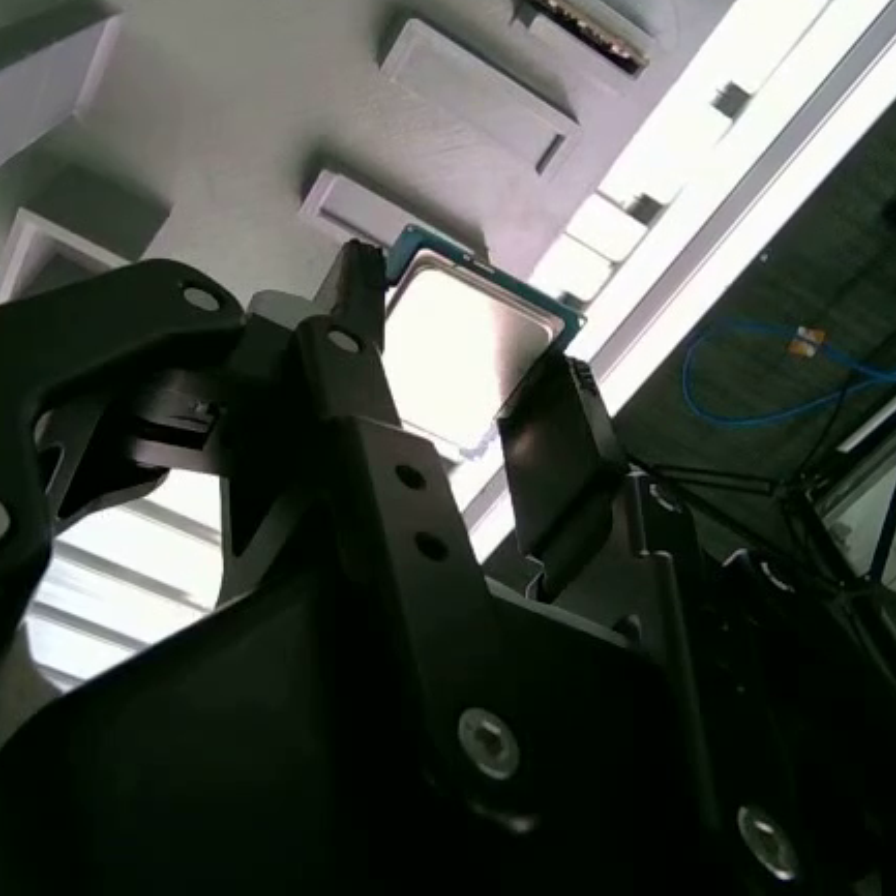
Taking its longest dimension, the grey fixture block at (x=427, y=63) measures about 57 millimetres.
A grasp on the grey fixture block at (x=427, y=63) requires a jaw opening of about 16 millimetres.
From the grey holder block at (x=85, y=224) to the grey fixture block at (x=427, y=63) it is 104 millimetres.
